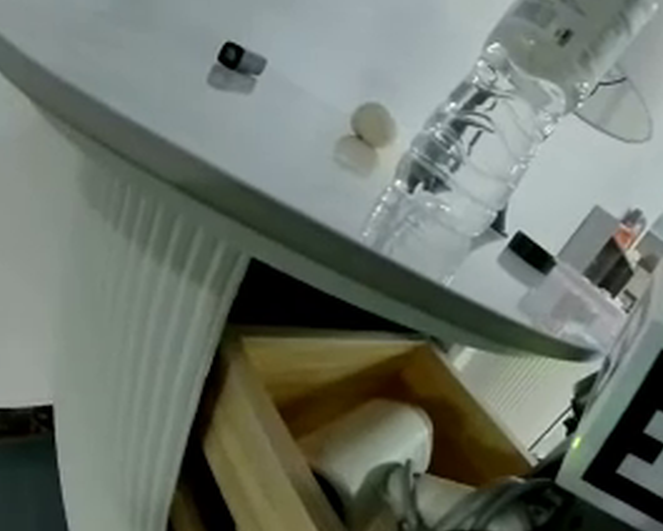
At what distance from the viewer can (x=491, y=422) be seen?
30.1cm

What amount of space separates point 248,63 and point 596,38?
1.003 ft

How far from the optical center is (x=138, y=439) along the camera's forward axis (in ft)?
0.823

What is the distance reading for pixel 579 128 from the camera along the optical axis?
3.173ft

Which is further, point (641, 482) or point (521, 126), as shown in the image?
point (521, 126)

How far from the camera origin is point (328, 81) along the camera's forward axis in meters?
0.646

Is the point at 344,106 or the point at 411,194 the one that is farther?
the point at 344,106

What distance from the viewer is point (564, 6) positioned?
0.502 ft

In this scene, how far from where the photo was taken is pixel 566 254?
4.308ft

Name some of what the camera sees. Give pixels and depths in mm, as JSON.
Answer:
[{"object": "drawer", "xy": [258, 467], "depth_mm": 197}]

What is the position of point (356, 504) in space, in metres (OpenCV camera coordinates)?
(0.007, 0.128, 0.180)

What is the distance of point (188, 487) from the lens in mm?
273

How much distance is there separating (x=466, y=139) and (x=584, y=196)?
4.366 feet

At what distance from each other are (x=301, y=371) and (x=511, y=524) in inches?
7.72

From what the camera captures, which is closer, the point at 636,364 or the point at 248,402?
the point at 636,364

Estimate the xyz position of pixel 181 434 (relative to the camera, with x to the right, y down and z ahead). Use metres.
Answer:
(-0.104, 0.104, 0.239)

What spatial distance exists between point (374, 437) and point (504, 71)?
22.0 cm

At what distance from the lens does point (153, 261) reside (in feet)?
0.684
